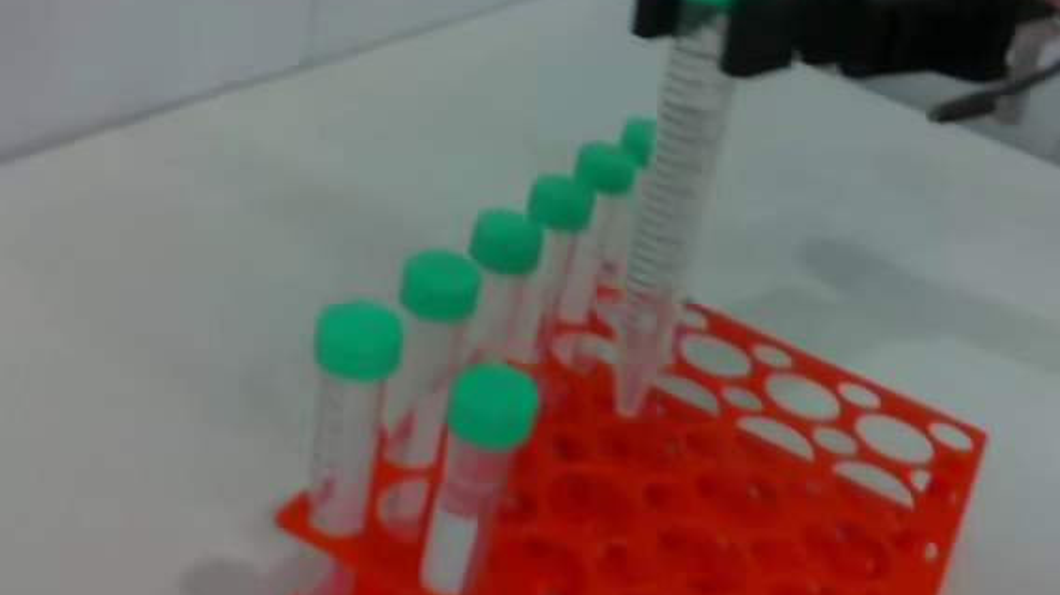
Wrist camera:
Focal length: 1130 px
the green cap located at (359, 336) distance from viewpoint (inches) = 10.4
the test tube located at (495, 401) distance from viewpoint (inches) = 10.2
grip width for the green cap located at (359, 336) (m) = 0.020
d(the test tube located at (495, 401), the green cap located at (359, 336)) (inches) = 1.4
